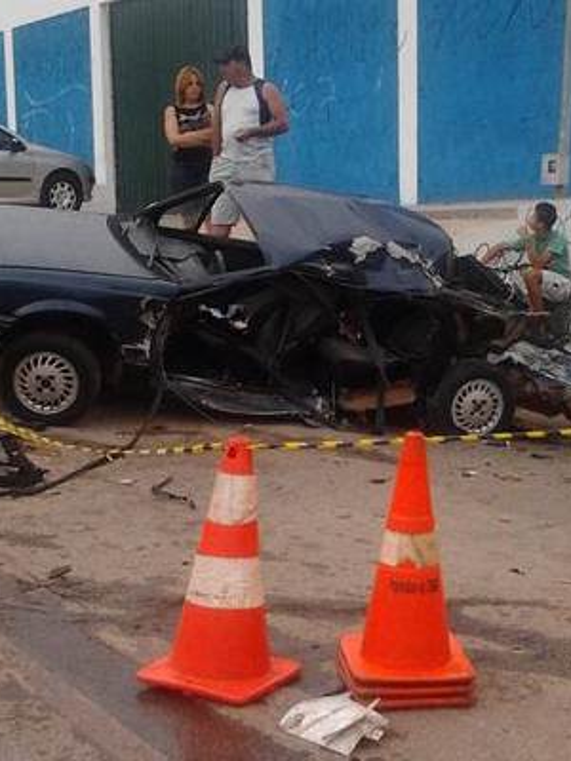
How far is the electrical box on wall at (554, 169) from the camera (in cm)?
1187.5
